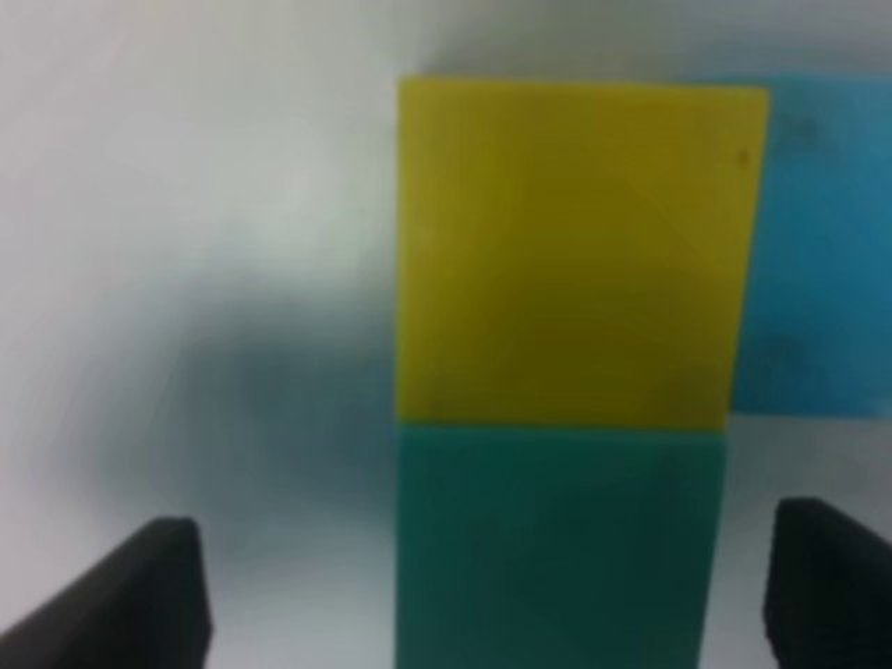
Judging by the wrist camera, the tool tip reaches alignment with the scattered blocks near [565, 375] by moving up.
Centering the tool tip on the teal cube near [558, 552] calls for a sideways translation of 1.2 cm to the right.
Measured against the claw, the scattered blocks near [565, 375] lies right.
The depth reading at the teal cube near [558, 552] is 11.2 cm.
